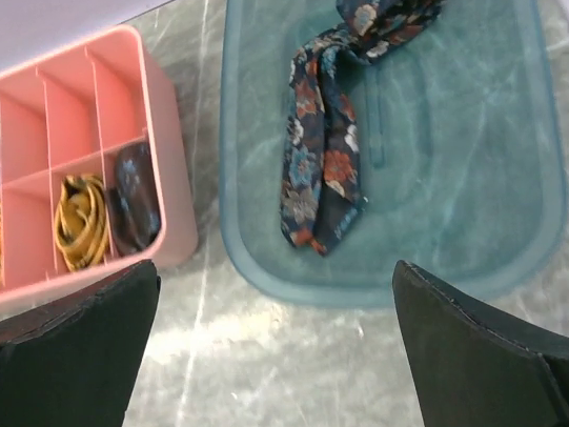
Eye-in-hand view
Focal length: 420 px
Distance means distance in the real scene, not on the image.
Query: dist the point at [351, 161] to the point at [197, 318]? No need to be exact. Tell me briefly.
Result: 21 cm
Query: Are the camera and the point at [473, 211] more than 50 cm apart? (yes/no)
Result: No.
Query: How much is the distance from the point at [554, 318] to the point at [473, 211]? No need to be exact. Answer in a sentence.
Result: They're about 11 cm apart.
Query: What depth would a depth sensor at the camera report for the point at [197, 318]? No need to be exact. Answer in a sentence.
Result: It's roughly 40 cm from the lens.
